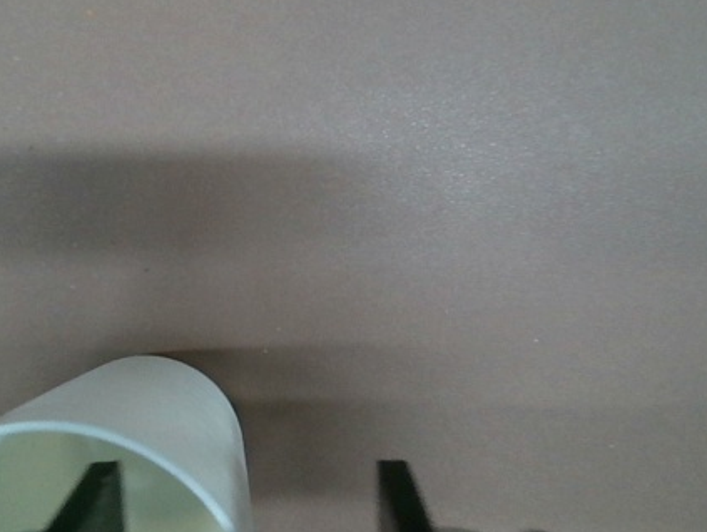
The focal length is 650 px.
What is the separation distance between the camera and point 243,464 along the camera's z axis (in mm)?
169

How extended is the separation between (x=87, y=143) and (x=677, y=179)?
0.565ft

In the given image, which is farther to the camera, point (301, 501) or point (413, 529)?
point (301, 501)

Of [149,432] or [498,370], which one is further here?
[498,370]

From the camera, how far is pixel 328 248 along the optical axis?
19.1 cm

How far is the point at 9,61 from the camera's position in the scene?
0.574 ft

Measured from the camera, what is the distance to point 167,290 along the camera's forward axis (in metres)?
0.188

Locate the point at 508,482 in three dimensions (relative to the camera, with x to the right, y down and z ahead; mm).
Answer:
(47, 66, 205)

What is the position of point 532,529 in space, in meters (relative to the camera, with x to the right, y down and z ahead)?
(0.055, 0.082, 0.208)

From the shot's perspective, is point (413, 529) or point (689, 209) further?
point (689, 209)

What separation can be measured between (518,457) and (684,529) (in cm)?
5.7

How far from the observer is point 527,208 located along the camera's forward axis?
0.638 feet

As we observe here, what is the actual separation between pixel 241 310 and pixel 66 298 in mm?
53

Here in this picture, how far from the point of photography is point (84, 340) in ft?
0.615

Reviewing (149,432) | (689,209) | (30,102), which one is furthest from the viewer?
(689,209)

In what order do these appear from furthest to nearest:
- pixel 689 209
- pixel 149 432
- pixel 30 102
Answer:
pixel 689 209 > pixel 30 102 > pixel 149 432

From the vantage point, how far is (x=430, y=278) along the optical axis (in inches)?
7.66

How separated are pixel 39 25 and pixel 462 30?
121mm

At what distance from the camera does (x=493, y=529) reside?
0.678 feet

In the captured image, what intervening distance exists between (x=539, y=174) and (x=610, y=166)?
0.021 meters

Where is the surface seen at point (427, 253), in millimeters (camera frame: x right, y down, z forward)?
(21, -4, 193)

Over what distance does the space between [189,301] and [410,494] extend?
0.087 meters

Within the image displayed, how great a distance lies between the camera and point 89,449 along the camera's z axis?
191 millimetres
